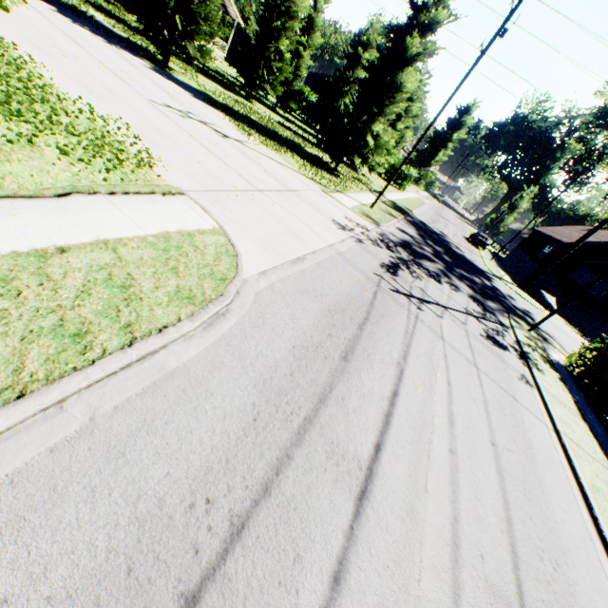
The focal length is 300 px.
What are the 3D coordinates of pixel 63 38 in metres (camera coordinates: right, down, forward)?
(-9.23, -10.18, 11.66)

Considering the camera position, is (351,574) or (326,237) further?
(326,237)

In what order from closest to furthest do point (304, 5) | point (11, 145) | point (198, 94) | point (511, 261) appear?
point (11, 145) → point (198, 94) → point (304, 5) → point (511, 261)

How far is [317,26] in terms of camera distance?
1072 inches

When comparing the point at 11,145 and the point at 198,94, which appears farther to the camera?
the point at 198,94

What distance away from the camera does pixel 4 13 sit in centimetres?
1023

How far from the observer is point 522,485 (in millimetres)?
6312

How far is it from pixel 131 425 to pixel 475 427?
705cm

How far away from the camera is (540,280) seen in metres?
37.6

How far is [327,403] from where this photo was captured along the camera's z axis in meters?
5.06

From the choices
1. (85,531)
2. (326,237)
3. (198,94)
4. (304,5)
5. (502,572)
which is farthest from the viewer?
(304,5)

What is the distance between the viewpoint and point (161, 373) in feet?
12.8

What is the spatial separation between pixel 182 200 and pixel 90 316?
431cm

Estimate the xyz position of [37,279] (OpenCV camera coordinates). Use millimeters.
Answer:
(-3340, -304, 3811)

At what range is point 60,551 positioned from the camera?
2.38 m

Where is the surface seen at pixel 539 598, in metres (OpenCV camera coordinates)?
(3.46, 4.34, 4.47)

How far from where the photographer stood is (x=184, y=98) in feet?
49.1

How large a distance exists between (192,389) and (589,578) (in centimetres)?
764

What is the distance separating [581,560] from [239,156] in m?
15.2

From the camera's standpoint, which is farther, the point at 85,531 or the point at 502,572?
the point at 502,572

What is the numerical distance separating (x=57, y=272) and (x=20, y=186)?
7.20 ft

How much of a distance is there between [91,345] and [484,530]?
251 inches

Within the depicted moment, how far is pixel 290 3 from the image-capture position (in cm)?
2259
